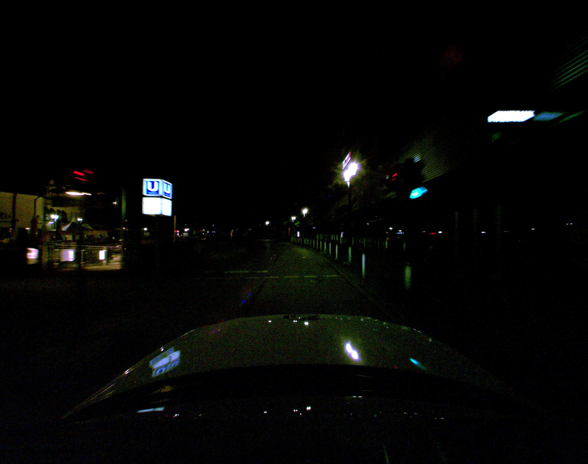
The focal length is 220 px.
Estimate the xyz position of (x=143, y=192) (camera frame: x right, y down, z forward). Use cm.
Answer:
(-631, -156, 896)

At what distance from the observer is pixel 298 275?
809 centimetres

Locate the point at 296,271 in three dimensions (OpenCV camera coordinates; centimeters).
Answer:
(-8, 165, 899)

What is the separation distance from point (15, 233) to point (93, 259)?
38.1 metres

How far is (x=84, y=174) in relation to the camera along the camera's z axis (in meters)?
4.81

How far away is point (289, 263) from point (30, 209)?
3936 centimetres

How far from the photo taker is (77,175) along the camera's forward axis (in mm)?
4689

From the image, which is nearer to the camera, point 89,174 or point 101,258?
point 89,174

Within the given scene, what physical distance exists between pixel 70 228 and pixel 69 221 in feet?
34.7

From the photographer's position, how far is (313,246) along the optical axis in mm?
23982

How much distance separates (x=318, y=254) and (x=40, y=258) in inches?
541

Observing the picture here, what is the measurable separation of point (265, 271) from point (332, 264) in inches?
127

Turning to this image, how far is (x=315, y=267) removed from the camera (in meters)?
9.72

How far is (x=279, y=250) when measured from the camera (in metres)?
20.9

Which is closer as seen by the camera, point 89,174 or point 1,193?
point 89,174

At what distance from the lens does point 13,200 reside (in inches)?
1095

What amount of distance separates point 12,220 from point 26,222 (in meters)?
1.21

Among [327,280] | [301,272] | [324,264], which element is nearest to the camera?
[327,280]

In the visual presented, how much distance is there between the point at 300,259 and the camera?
13.0 meters

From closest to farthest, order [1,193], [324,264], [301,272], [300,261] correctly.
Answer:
[301,272]
[324,264]
[300,261]
[1,193]

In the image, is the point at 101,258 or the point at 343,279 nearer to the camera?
the point at 343,279

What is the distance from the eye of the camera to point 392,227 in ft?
44.8

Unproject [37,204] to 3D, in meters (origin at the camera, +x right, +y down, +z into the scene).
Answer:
(-35.60, -3.57, 29.99)
